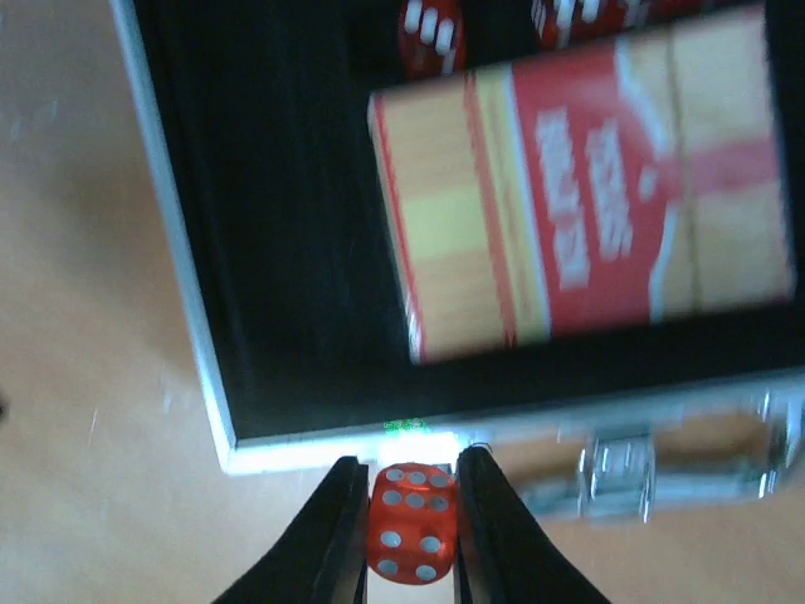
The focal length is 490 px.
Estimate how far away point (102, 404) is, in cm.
17.2
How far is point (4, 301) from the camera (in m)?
0.172
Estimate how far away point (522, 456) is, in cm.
15.3
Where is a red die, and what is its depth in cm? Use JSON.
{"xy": [432, 24], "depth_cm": 12.1}
